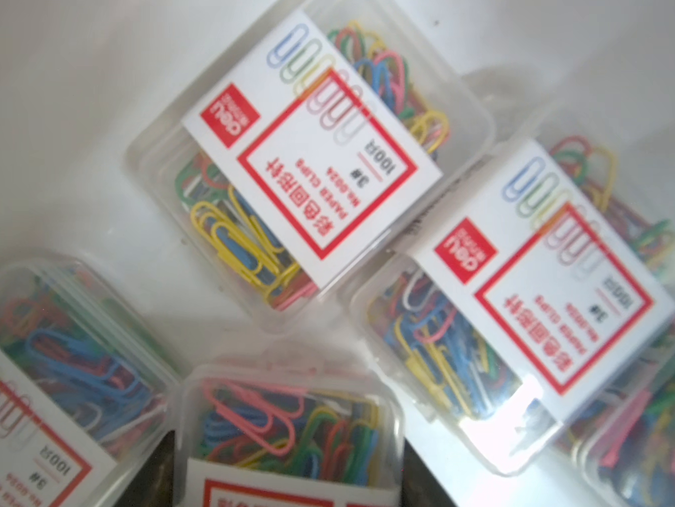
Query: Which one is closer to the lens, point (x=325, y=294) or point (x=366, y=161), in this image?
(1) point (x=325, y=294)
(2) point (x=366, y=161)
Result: (2) point (x=366, y=161)
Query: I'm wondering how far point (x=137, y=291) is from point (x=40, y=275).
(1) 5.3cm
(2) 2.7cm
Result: (2) 2.7cm
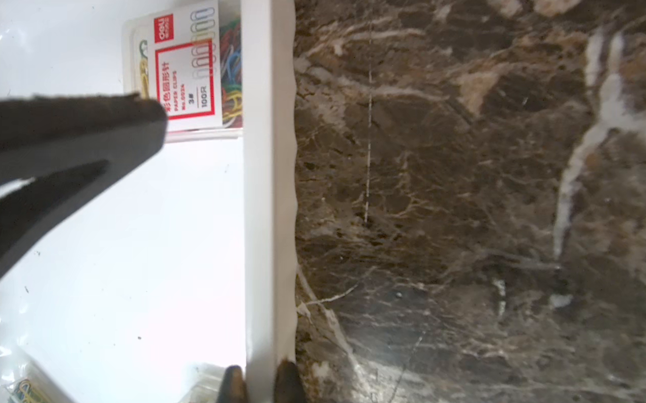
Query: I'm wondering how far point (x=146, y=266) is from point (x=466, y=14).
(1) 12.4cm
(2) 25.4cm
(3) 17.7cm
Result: (3) 17.7cm
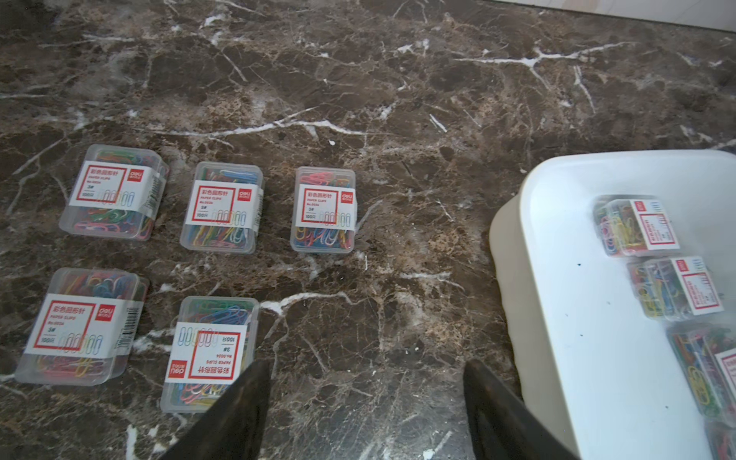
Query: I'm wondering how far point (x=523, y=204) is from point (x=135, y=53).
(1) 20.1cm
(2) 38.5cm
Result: (2) 38.5cm
